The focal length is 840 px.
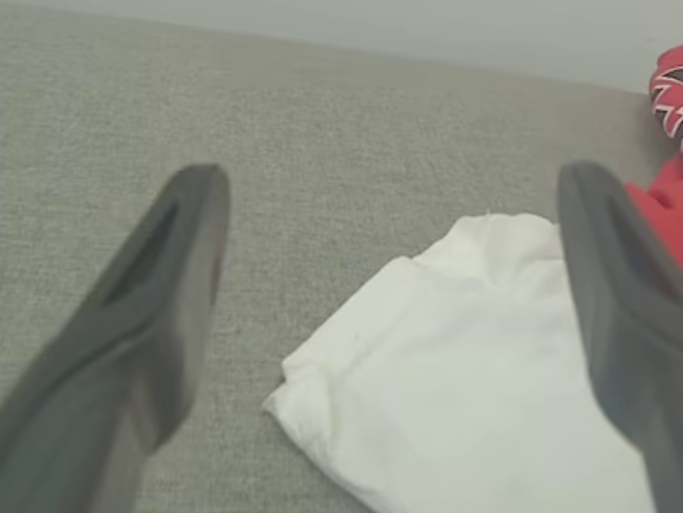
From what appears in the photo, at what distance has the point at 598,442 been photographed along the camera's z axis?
0.259 metres

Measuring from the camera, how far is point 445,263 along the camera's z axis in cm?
30.6

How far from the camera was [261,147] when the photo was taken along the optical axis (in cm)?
35.5

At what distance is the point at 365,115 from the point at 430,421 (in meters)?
0.187

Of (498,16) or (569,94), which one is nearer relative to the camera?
(569,94)

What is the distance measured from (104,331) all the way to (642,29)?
66.6 cm

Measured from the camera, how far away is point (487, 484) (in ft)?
0.792

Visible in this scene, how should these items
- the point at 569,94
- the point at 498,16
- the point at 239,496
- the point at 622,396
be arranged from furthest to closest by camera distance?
the point at 498,16 > the point at 569,94 > the point at 239,496 > the point at 622,396

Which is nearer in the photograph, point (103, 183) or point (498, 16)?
point (103, 183)

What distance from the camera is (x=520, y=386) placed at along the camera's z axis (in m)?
0.268

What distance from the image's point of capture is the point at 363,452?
0.240 m

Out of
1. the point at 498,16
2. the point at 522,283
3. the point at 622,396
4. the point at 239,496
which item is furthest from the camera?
the point at 498,16

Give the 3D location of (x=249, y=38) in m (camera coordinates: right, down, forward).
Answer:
(-0.052, -0.121, 0.456)

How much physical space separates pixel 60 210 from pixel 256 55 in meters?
0.175

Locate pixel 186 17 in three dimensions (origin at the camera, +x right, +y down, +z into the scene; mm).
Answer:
(-116, -178, 614)

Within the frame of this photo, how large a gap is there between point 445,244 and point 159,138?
12.5 cm

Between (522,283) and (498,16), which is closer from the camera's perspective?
(522,283)

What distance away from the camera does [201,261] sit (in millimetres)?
93

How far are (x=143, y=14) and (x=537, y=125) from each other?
1.073ft

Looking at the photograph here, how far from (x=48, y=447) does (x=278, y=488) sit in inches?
6.59

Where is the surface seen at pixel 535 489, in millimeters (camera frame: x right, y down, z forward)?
(55, 66, 243)

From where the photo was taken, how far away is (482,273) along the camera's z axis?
30.4 cm

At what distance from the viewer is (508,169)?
37.8 centimetres
